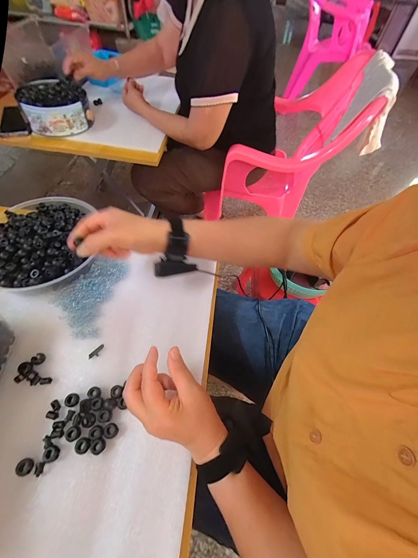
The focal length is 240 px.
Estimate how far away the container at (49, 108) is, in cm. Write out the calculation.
Endpoints: (18, 105), (89, 105)
Actual size ≈ 21.2 cm
Size in pixels = 89 - 18 = 71 px
Distance from the camera = focal length × actual size / size in pixels = 240 × 21.2 / 71 = 71.7 cm
